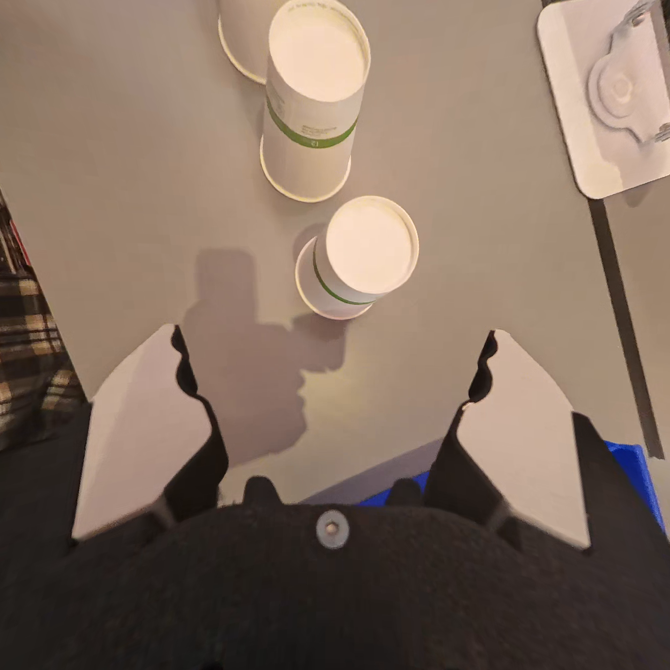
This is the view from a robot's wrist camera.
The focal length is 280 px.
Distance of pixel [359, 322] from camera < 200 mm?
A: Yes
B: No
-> B
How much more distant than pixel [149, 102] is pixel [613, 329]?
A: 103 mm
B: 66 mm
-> A
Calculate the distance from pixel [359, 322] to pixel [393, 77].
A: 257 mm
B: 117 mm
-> A
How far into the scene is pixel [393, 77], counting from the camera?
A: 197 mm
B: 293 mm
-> B
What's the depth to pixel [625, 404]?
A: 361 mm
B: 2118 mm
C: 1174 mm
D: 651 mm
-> A
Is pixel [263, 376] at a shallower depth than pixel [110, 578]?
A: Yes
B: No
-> B
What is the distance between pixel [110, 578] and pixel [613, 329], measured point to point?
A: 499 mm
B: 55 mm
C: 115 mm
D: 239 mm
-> A
